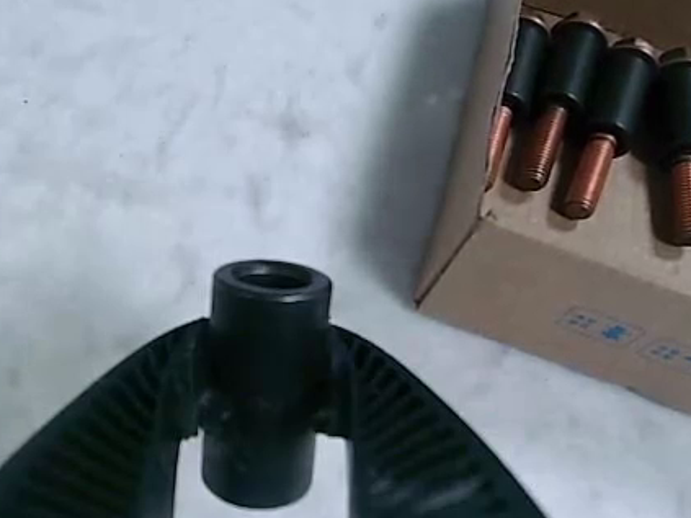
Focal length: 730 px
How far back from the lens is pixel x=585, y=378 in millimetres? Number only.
215
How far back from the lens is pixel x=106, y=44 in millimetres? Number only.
242
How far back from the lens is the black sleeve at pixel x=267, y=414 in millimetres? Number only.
125
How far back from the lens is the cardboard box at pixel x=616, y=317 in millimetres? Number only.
187
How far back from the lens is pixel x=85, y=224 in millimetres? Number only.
208
